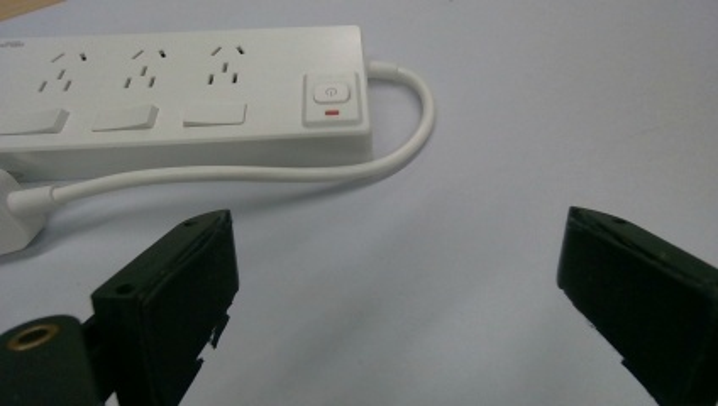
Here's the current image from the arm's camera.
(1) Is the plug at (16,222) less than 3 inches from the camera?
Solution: No
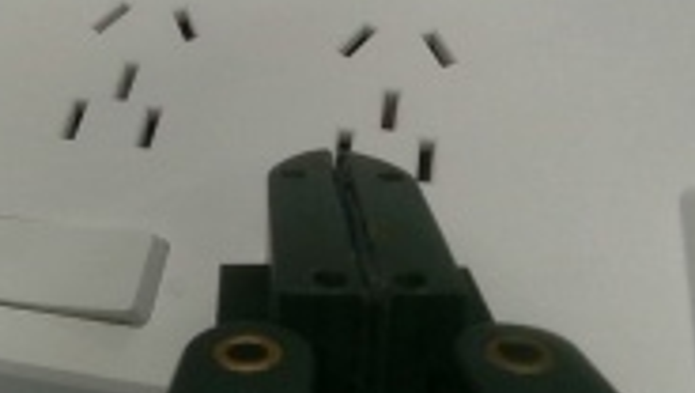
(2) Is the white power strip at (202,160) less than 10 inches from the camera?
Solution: Yes
